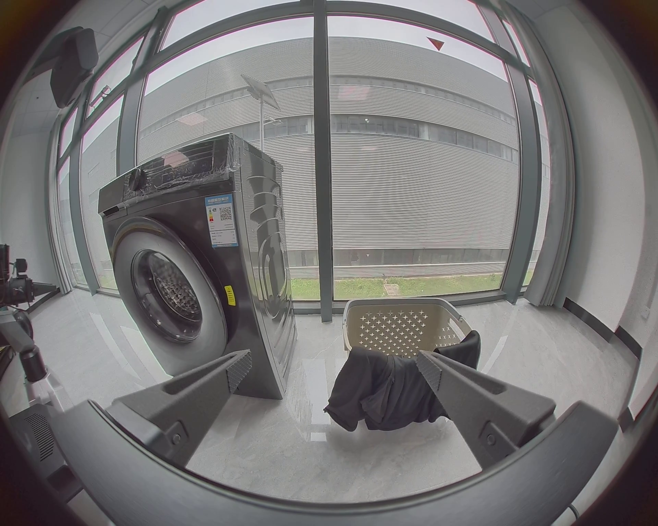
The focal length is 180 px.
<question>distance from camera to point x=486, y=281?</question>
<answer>1117 millimetres</answer>
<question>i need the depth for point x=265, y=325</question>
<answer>459 millimetres</answer>
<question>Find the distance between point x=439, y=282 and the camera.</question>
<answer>1114 millimetres</answer>
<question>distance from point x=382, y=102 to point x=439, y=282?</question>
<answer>1171 millimetres</answer>
